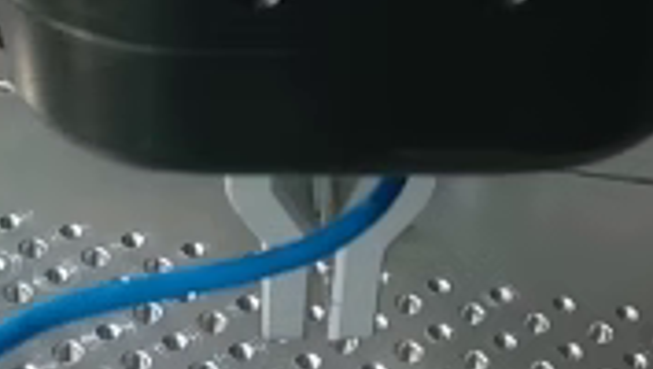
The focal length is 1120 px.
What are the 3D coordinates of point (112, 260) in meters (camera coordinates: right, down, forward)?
(-0.067, 0.024, 0.348)

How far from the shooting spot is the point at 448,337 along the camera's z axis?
34.5cm

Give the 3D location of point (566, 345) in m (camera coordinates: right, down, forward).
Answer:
(0.074, 0.050, 0.350)

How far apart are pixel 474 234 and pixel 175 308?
0.108 metres

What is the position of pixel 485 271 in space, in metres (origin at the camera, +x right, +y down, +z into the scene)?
(0.052, 0.028, 0.370)

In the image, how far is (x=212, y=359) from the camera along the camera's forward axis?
32.4cm

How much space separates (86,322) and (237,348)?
46 millimetres

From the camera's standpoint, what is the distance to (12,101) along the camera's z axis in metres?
0.400

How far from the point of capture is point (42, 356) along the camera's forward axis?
315mm

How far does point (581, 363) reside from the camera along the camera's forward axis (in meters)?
0.346

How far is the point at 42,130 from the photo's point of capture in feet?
1.281

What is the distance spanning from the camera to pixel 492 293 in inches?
14.27

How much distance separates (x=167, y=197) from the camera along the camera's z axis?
1.225ft

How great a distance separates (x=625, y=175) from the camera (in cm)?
41.9
